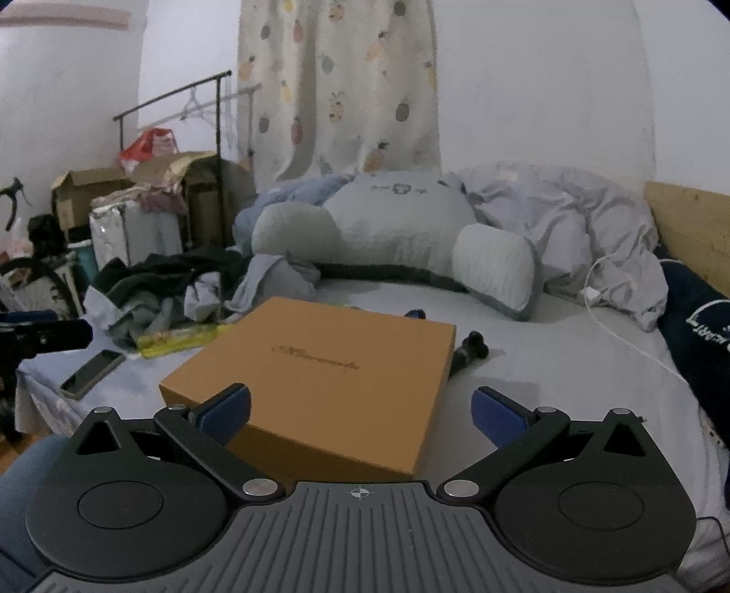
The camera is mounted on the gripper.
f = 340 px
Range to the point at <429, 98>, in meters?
1.32

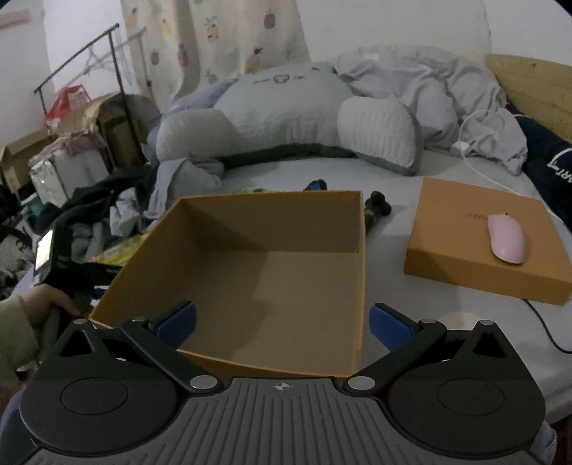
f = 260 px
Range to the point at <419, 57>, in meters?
0.82

